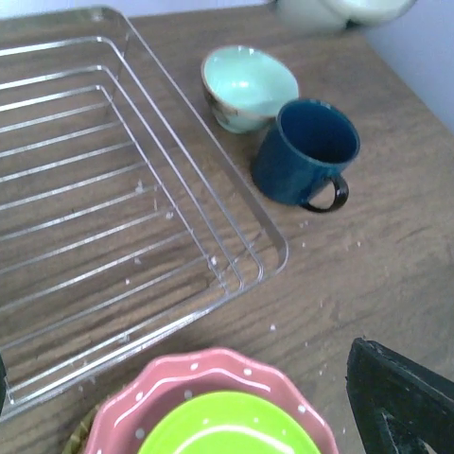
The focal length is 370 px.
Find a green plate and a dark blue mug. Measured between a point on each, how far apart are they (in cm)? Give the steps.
Green plate: pixel (222, 421), depth ≈ 26.0 cm
Dark blue mug: pixel (311, 144), depth ≈ 43.2 cm
Difference across the image ≈ 26.8 cm
Depth difference = 43.2 − 26.0 = 17.2 cm
Total distance = √(difference across the image² + depth difference²) = √(26.8² + 17.2²) = 31.8 cm
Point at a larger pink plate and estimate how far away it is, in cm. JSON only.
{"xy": [172, 378], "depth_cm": 27.9}
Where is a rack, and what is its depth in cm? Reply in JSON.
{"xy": [61, 217], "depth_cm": 36.7}
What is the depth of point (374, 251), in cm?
42.1
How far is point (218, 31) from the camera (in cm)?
56.7
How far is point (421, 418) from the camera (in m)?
0.07
